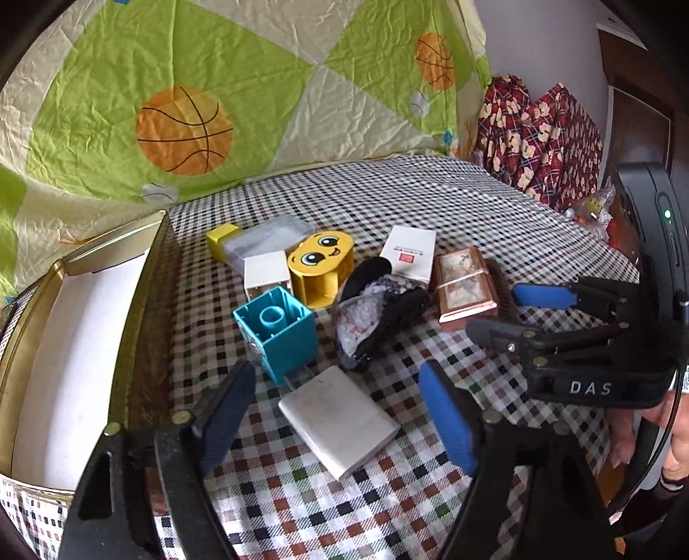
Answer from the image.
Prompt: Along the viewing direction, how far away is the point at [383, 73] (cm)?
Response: In camera coordinates, the point at [383, 73] has a depth of 38.2 centimeters.

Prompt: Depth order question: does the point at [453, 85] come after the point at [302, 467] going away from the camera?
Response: yes

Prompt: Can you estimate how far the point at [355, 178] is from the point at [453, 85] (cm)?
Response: Going straight from the point at [453, 85] to the point at [355, 178] covers 40.8 centimeters.

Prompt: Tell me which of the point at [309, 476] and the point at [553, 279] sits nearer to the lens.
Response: Between the point at [309, 476] and the point at [553, 279], the one closer to the camera is the point at [309, 476].

